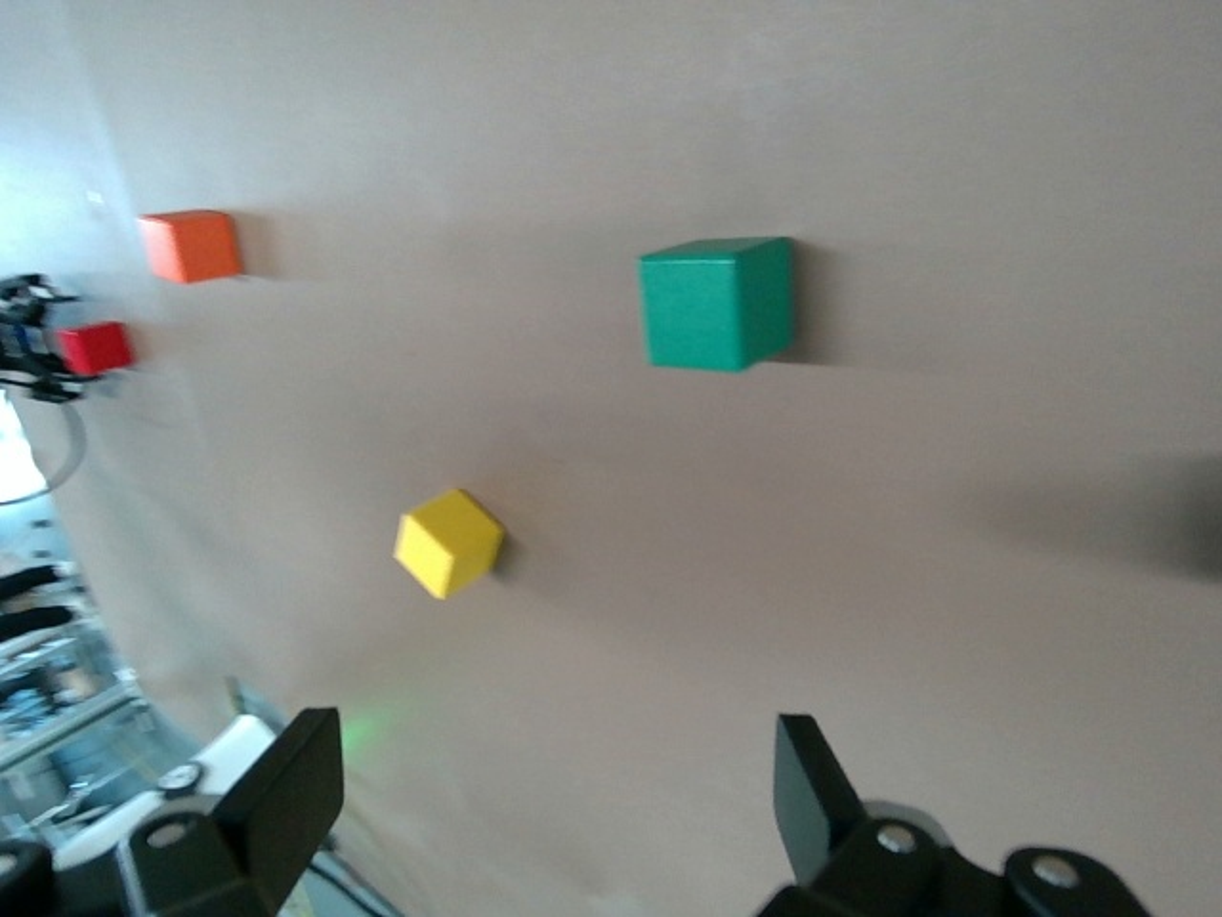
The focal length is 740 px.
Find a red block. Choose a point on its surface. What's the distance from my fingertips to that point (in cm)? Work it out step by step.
Where the fingertips would meet: at (567, 730), depth ≈ 16.4 cm
Red block: at (96, 348), depth ≈ 81.0 cm
Ahead = object depth - fingertip depth = 81.0 - 16.4 = 64.6 cm
Right of the fingertips ≈ -56.5 cm
Down from the fingertips ≈ -18.5 cm
Total distance = √(ahead² + right² + down²) = √(64.6² + (-56.5)² + (-18.5)²) = 87.8 cm
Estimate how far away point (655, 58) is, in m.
0.330
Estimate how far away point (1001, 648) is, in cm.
33.3
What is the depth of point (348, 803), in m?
0.948
